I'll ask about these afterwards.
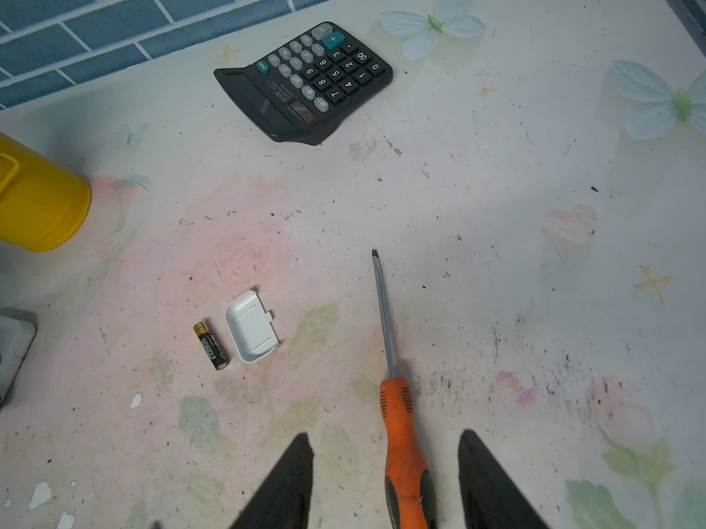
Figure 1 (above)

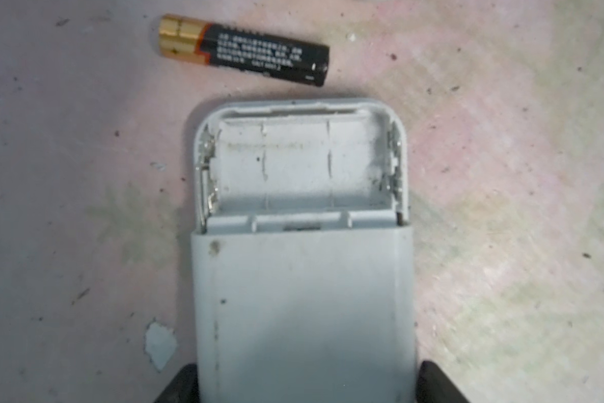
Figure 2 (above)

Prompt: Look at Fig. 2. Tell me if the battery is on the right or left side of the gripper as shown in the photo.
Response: Left.

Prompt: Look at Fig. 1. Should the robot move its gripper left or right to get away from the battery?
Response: Right.

